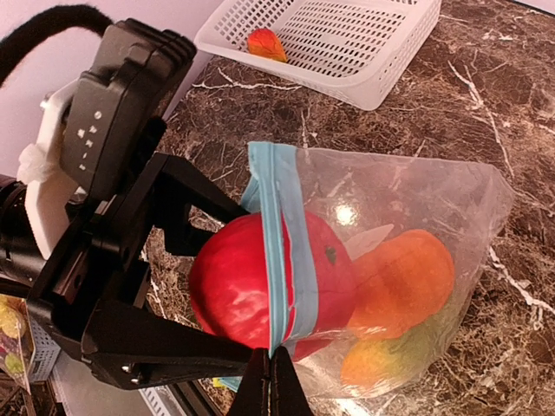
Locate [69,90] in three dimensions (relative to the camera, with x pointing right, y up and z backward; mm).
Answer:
(-56, 33, -65)

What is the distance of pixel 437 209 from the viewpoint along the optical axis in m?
0.256

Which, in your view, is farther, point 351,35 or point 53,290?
point 351,35

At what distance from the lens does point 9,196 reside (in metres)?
0.110

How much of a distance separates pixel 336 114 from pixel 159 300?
1.239ft

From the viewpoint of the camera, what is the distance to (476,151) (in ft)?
0.840

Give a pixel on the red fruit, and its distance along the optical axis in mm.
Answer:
(234,282), 109 mm

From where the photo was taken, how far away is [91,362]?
3.41 inches

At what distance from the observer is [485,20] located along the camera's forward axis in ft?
0.910

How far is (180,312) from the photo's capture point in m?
0.402

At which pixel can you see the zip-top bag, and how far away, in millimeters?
(417, 208), 267 millimeters

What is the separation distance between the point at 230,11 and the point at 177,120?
23.8 centimetres

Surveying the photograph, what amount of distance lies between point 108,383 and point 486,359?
0.956 ft

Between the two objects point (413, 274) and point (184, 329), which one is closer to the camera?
point (184, 329)

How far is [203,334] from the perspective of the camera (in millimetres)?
102

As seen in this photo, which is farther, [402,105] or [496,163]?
[402,105]

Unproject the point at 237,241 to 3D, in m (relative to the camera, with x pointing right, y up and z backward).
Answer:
(-0.013, -0.013, -0.117)

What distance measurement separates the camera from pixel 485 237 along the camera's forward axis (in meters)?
0.227

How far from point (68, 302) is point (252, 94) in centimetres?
43.4
